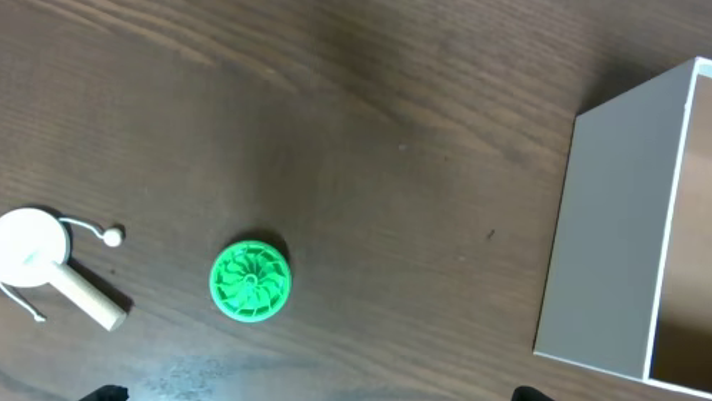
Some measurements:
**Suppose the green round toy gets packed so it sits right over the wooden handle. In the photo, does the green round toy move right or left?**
left

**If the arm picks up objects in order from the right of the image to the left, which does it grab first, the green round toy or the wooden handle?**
the green round toy

